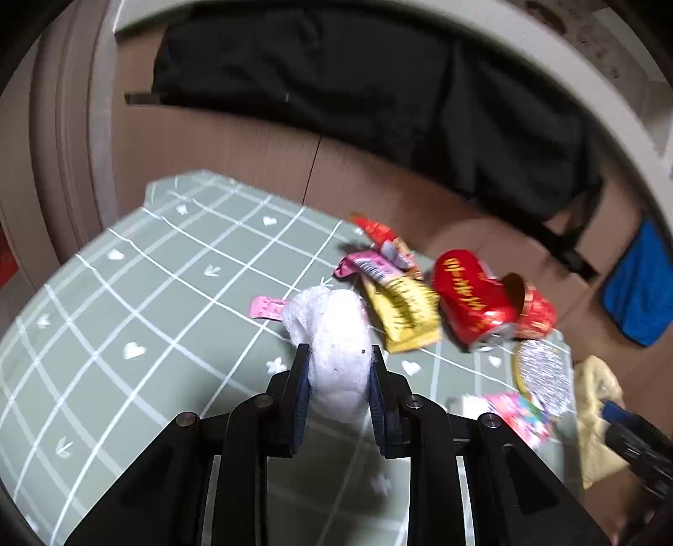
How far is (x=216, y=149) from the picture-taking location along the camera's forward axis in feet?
1.015

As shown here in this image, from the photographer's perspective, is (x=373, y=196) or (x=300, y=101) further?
(x=373, y=196)

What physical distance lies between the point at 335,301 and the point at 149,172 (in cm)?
48.9

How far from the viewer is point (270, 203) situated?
30.4cm

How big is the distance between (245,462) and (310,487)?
0.098 meters

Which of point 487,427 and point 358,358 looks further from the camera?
point 358,358

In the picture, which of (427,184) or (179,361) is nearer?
(179,361)

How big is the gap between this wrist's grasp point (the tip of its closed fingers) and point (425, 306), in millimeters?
89

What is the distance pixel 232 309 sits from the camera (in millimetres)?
187

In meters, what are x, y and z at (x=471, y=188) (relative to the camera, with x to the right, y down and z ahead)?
(0.126, -0.089, 0.207)

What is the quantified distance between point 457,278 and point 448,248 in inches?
3.22

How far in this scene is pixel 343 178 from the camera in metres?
0.294

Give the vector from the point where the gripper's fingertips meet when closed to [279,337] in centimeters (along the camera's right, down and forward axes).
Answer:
(-4.2, 0.5, 5.2)

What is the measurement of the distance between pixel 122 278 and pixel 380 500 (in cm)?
25.8

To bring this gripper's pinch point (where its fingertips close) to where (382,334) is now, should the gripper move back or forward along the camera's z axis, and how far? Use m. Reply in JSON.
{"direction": "forward", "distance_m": 0.083}

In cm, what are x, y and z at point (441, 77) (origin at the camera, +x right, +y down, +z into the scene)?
(10.1, -20.1, 17.5)

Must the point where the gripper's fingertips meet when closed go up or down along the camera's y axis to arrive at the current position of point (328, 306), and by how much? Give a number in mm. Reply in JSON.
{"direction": "up", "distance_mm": 25}

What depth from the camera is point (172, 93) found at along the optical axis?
25.5 cm

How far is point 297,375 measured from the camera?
0.294ft

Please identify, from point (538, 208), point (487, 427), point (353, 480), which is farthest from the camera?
point (538, 208)

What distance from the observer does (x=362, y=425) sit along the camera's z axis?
15.2 cm

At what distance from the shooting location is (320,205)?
32.4 cm

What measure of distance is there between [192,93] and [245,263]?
28.1 centimetres

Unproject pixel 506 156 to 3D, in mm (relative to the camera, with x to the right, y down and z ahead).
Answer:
(180, -136, 207)

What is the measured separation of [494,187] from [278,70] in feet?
0.896

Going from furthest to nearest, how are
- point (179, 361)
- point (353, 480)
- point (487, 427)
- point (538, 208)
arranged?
point (538, 208)
point (179, 361)
point (353, 480)
point (487, 427)

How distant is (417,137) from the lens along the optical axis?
0.223 metres
